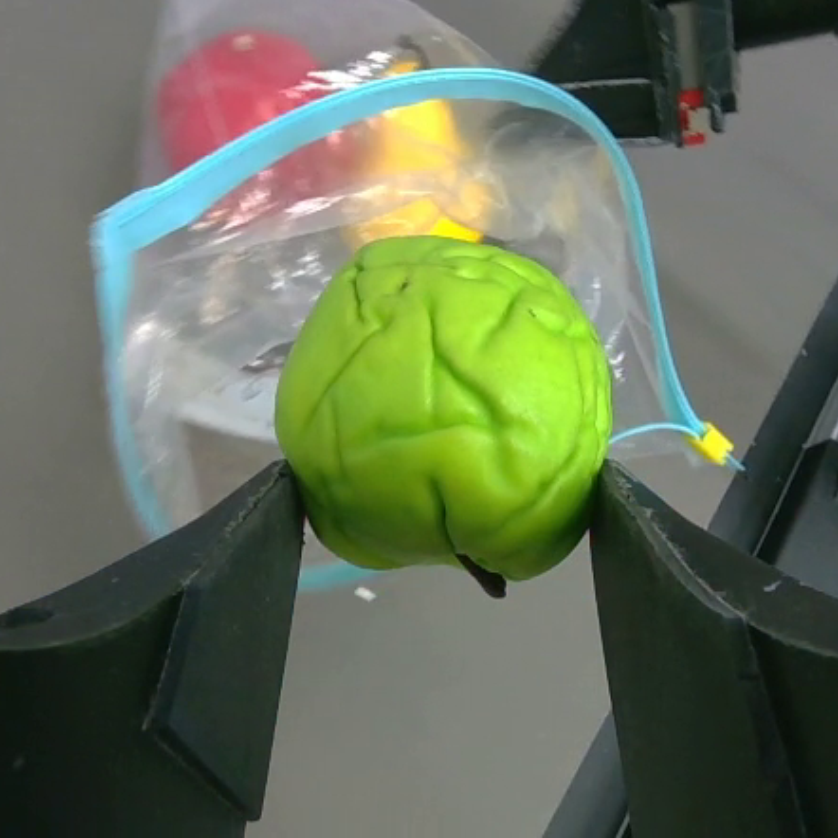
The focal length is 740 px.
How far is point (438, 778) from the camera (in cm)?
29.5
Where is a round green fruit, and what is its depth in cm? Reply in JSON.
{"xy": [444, 397], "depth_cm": 12.3}
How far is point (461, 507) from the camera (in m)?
0.12
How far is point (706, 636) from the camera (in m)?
0.08
